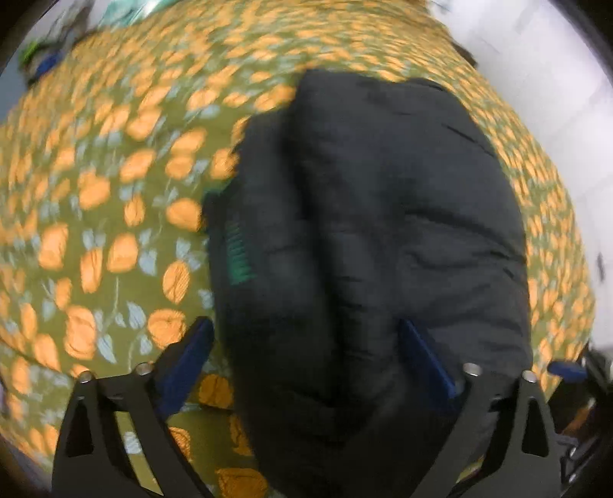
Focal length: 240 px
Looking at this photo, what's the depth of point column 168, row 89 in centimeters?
24.3 cm
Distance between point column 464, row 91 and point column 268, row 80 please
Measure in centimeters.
58.6 cm
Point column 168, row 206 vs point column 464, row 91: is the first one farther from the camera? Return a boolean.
False
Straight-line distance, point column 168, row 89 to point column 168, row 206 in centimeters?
22.2 cm
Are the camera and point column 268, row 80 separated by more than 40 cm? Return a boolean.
False
